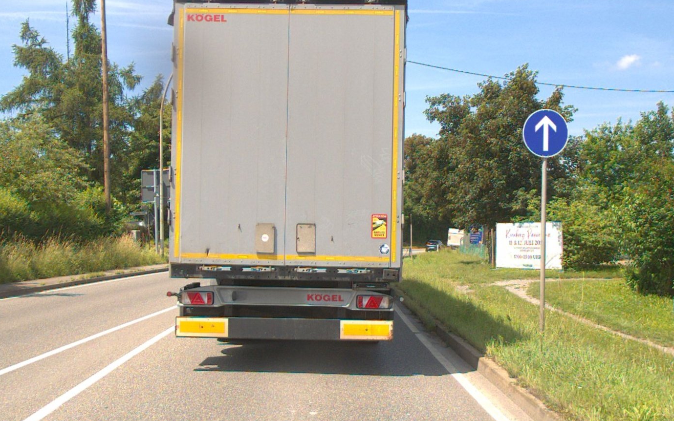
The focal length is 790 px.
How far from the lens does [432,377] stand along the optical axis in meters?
8.54

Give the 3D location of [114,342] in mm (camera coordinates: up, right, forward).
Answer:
(-1738, -3074, 10800)

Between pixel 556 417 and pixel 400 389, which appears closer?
pixel 556 417

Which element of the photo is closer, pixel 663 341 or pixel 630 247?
pixel 663 341

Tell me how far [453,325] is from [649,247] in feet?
34.6

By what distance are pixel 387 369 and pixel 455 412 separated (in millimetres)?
2058

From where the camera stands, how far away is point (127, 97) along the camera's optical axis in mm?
41938

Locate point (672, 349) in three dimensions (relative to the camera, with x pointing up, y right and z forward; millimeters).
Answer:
(-2121, 5342, 12639)

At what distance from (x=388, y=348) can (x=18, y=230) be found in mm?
16617

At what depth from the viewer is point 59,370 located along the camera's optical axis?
8448 millimetres

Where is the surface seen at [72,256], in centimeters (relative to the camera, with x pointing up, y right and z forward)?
(-141, -849, 2510)

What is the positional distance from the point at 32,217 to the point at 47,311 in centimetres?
1064

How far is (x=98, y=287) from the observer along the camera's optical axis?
21.0 meters

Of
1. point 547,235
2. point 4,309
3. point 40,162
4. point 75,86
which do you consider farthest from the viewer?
point 75,86

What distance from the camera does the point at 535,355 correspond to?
326 inches

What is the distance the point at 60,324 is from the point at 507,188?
26.0 meters

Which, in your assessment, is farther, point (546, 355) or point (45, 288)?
point (45, 288)

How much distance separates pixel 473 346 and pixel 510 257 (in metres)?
23.1

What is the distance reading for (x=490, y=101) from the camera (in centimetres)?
3791

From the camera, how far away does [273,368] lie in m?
8.91

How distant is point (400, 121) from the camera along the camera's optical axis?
8530 mm

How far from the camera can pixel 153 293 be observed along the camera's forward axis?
64.9 feet

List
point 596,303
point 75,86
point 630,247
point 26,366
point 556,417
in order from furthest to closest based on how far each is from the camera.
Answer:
point 75,86
point 630,247
point 596,303
point 26,366
point 556,417
